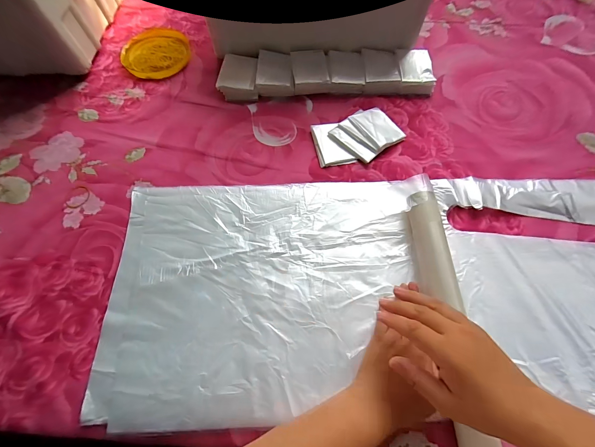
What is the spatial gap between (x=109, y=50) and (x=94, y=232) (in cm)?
40.4

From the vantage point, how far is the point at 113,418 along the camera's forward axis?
0.322 meters

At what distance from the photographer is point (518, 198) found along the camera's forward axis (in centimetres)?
41.6

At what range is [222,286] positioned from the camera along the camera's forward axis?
0.379 meters

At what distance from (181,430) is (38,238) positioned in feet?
1.137

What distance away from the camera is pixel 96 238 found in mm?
415

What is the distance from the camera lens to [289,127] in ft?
1.611

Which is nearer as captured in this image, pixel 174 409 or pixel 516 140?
pixel 174 409

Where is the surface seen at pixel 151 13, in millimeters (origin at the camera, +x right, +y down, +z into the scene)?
(-328, -468, 624)

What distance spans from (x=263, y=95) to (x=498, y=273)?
1.555 ft

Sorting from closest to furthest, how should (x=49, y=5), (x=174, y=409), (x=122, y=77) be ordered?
(x=174, y=409)
(x=49, y=5)
(x=122, y=77)

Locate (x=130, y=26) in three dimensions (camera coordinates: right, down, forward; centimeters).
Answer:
(-36.1, -42.4, 60.2)

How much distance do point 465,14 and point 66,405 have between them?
3.159 ft

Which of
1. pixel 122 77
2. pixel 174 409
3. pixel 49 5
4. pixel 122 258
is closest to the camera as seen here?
pixel 174 409

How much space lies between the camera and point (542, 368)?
329 mm

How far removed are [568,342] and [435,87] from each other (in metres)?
0.443

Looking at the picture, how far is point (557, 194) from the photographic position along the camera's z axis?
413 mm

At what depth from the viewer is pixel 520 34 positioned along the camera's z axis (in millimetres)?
572

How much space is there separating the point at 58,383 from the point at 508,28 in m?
0.974

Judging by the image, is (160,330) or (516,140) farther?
(516,140)

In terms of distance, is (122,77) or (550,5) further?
(550,5)

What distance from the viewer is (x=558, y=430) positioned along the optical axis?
7.91 inches

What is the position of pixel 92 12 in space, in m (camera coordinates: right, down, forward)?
(-0.399, -0.410, 0.543)
